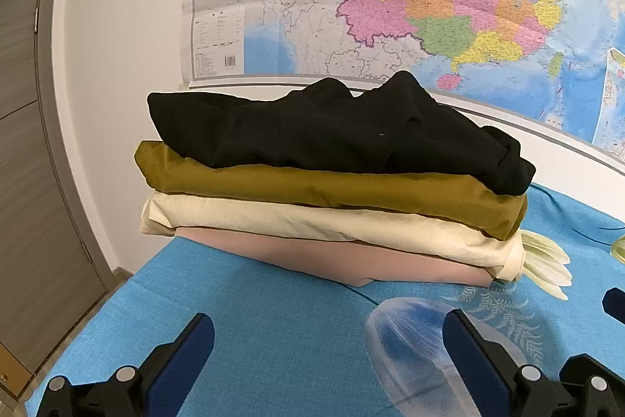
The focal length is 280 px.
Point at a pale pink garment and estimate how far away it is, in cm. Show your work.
Pixel: (350, 259)
Endpoints: (331, 280), (336, 242)
Apparent size = √((336 − 331)² + (280 − 242)²) = 38 px
Real size ≈ 3.6 cm
Distance = focal length × real size / apparent size = 280 × 3.6 / 38 = 26.5 cm
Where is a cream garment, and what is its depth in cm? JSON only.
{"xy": [326, 225], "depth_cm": 24.3}
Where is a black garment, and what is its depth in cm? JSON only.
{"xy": [336, 135], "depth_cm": 22.7}
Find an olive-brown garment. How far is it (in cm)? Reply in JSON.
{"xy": [326, 190], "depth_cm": 23.5}
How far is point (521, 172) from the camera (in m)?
0.216
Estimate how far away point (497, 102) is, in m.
0.343
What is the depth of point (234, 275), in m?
0.263
